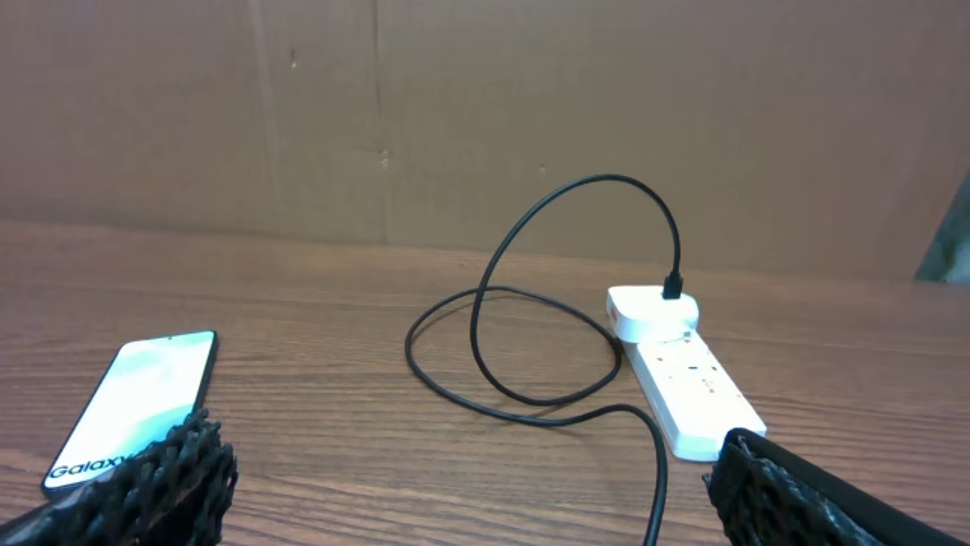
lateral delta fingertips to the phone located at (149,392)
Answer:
0.247 m left.
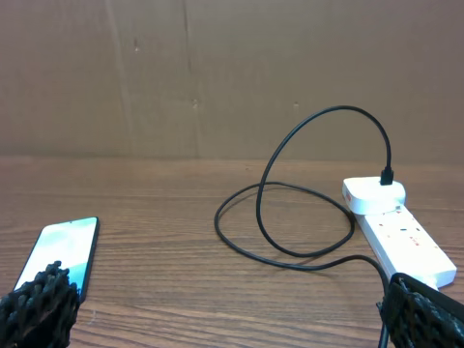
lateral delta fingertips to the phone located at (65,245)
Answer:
0.216 m left.
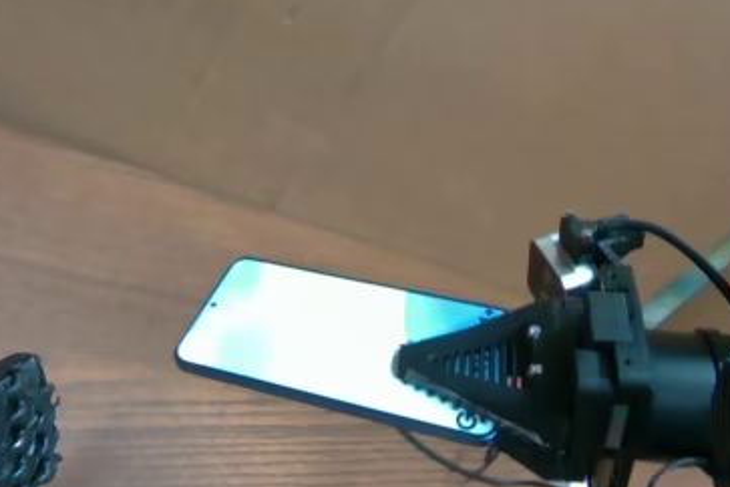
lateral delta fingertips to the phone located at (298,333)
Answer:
0.037 m left.
